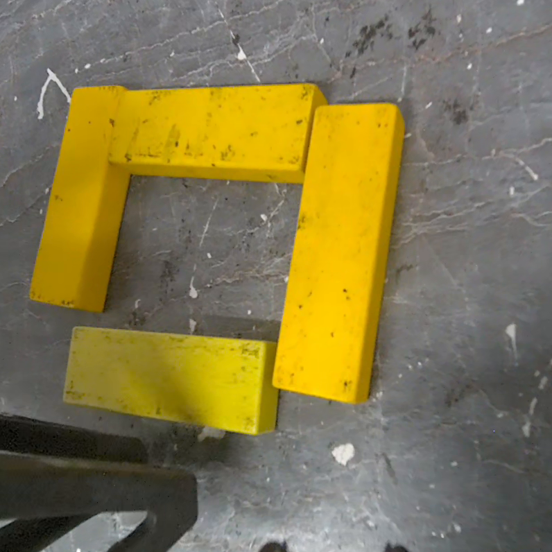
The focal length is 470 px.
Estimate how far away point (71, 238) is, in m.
0.190
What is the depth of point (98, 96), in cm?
19.6
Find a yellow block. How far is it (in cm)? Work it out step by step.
Pixel: (338, 266)
Edges: (319, 396), (359, 104)
Apparent span = √((359 - 319)² + (396 - 104)²) = 295 px
True span ≈ 8.8 cm
Distance from the camera = focal length · true span / apparent span = 470 · 8.8 / 295 = 14.0 cm
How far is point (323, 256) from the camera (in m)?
0.148
